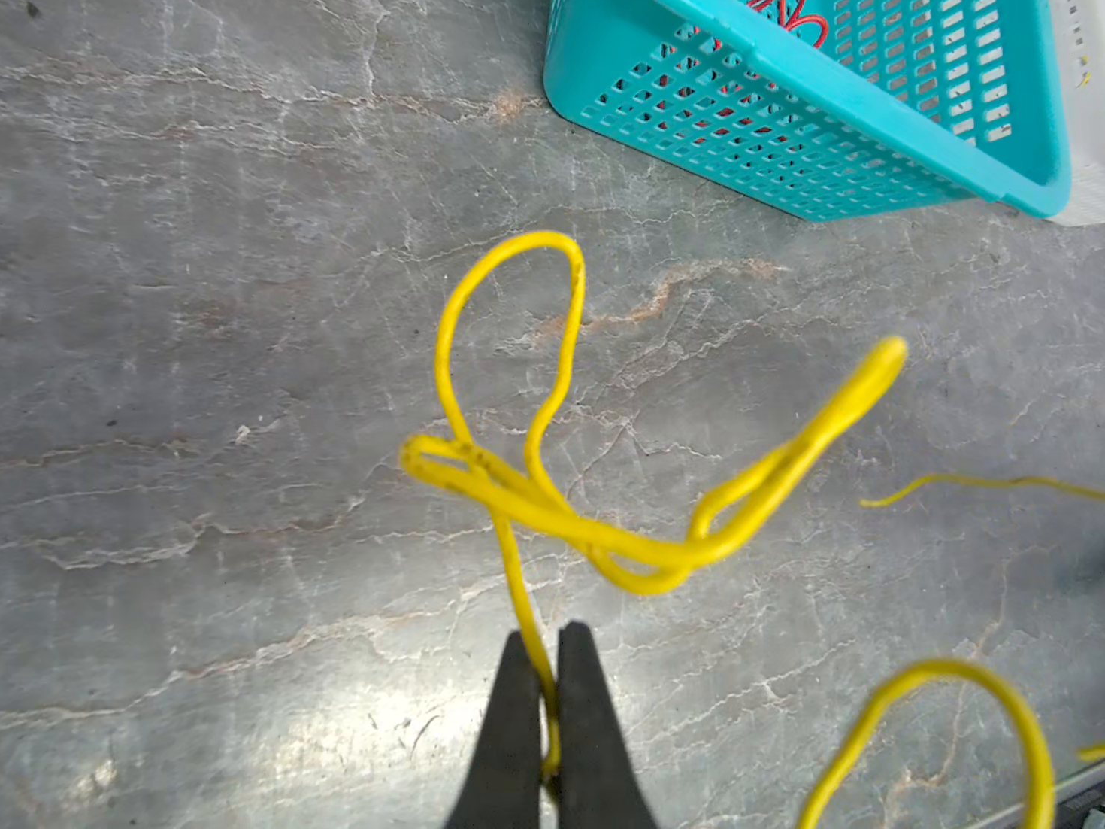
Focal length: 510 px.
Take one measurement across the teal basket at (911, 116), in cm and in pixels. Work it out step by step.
Physical span ≈ 24.7 cm
Edge pixels: (545, 73), (1057, 73)
Span in pixels = 1057 - 545 = 512 px
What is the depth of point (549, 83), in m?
0.232
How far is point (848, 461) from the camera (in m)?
0.300
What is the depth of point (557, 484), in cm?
22.0
